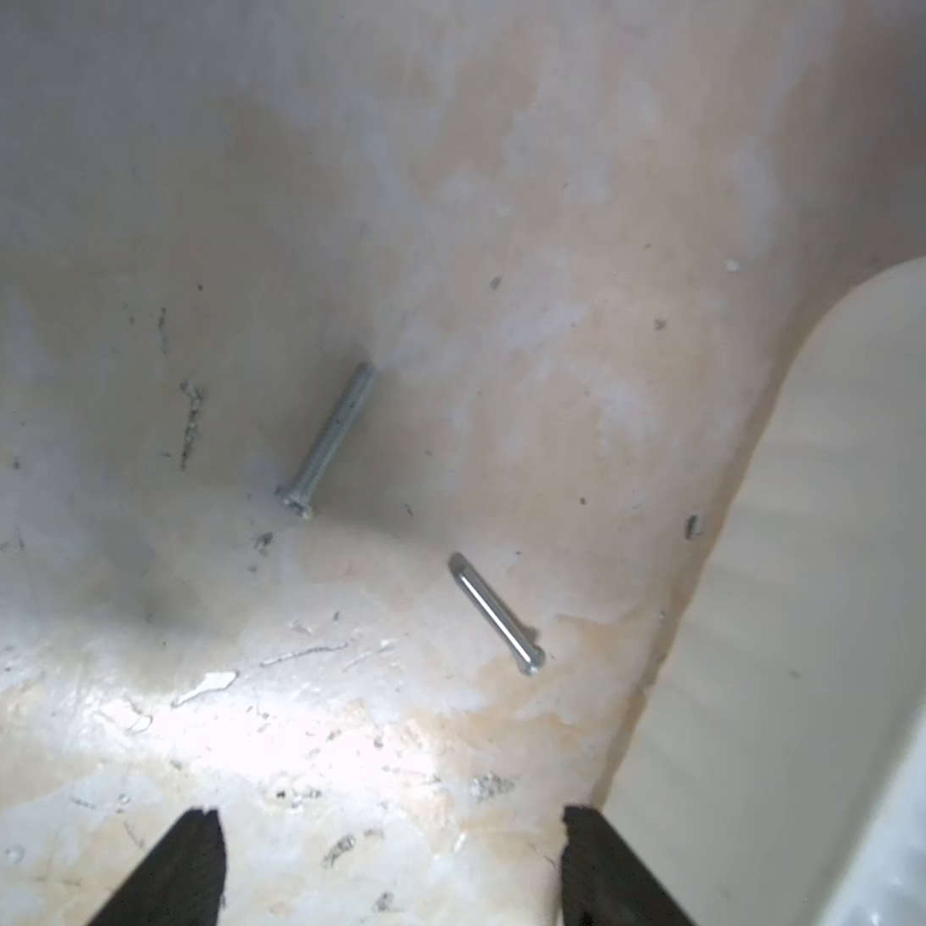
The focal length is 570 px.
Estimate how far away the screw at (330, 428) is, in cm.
11.7
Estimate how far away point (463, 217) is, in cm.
12.4
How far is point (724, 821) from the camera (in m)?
0.118
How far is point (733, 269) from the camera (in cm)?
14.4
